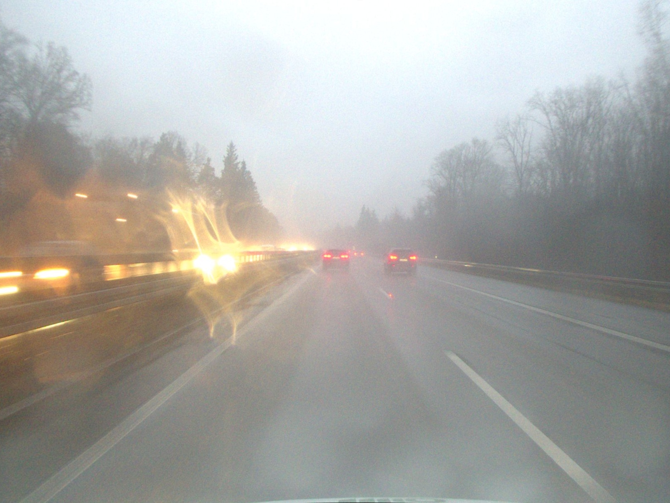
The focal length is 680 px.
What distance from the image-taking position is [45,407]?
639 centimetres

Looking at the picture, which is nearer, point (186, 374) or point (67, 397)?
point (67, 397)

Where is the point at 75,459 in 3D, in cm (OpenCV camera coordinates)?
(-193, 147, 510)

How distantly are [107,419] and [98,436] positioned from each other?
21.2 inches

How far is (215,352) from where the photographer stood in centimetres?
1003

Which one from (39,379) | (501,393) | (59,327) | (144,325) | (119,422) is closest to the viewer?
(119,422)

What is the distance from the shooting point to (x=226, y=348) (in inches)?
411

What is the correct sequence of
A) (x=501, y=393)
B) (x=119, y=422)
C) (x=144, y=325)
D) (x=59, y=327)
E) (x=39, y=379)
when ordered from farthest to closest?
1. (x=144, y=325)
2. (x=59, y=327)
3. (x=501, y=393)
4. (x=39, y=379)
5. (x=119, y=422)

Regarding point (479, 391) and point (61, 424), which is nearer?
point (61, 424)

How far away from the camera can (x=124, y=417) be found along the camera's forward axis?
20.1 ft

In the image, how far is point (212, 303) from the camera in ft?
53.2

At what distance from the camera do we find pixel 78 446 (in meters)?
5.29

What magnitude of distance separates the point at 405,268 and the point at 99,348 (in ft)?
112

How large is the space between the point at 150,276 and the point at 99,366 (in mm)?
6346

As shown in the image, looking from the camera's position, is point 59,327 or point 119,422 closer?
point 119,422

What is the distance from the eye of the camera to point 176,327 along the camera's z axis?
11.8m

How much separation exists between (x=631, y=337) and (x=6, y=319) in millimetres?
10675

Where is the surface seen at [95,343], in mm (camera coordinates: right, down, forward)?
(-3151, 1149, 9004)

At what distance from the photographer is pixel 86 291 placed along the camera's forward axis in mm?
10151

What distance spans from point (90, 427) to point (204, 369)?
2822 millimetres

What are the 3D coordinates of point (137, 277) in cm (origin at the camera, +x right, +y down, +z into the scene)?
(-357, 45, 1237)

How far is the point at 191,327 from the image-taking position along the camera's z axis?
1219 cm

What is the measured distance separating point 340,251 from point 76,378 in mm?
38842
